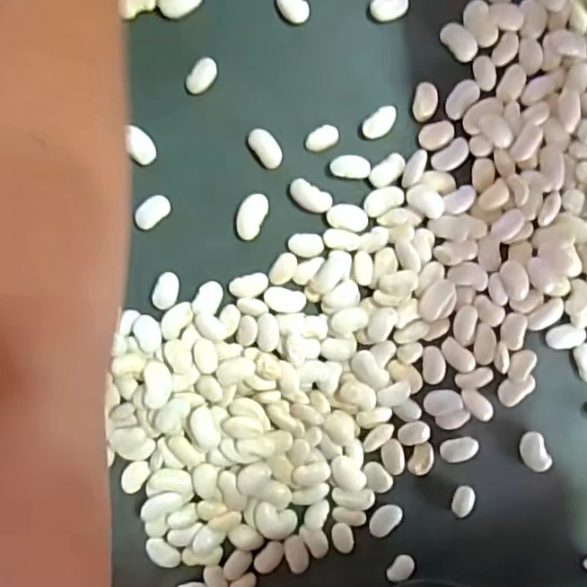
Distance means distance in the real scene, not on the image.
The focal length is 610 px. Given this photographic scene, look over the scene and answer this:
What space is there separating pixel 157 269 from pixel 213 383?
0.068m

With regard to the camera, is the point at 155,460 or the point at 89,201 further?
the point at 155,460

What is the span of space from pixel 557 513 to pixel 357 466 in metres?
0.122

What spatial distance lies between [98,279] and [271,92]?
0.561ft

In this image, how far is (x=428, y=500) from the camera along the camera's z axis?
34.9 centimetres

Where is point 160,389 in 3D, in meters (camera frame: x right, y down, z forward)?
(-0.071, 0.051, 0.321)

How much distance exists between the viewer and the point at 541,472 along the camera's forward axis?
13.70 inches

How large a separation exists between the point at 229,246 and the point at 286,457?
12.0 centimetres

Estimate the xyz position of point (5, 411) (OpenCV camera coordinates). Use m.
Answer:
(-0.076, 0.031, 0.161)

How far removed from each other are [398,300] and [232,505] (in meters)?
0.146

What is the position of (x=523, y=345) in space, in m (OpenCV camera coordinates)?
(0.130, 0.029, 0.342)

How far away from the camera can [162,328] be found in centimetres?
32.7

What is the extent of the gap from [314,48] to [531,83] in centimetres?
11.9

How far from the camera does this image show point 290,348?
0.322 metres

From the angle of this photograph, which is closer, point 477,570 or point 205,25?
point 205,25

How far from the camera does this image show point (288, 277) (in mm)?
331

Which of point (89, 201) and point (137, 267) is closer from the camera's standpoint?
point (89, 201)

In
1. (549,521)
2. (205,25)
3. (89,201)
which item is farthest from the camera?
(549,521)

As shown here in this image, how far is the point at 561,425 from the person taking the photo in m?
0.350

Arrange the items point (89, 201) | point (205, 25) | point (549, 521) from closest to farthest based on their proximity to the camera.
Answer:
point (89, 201) → point (205, 25) → point (549, 521)

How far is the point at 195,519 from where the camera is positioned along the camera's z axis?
1.107 feet

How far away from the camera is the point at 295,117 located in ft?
1.073

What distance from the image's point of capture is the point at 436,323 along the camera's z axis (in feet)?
1.115
